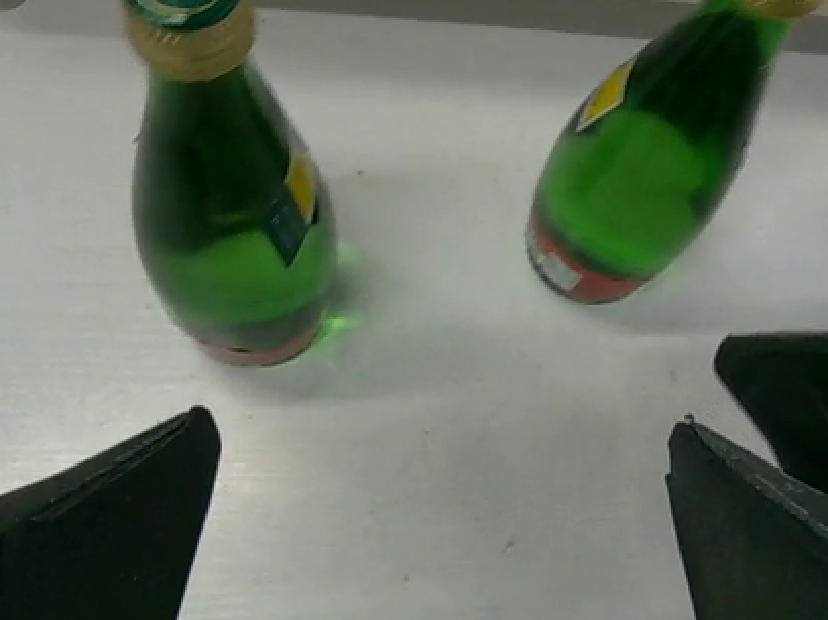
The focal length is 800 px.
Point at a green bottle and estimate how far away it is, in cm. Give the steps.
Pixel: (643, 163)
Edges: (628, 62), (744, 139)
Span in the image = √((744 - 628)² + (139 - 62)²) = 139 px
Physical span ≈ 4.6 cm
Distance = focal length × physical span / span in the image = 800 × 4.6 / 139 = 26.5 cm
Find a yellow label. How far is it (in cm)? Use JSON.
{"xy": [607, 94], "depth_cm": 27.4}
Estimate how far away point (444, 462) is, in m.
0.332
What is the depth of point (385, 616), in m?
0.308
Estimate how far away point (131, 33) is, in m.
0.170
